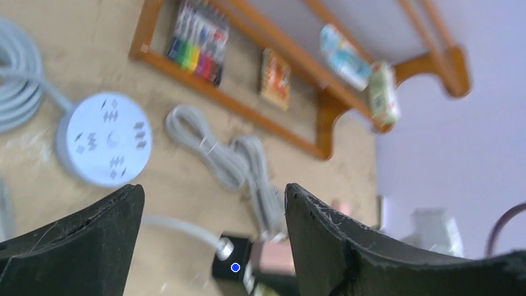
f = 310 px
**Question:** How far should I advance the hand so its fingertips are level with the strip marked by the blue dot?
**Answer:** 0.9 in

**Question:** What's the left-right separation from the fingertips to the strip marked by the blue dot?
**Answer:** Right 0.6 in

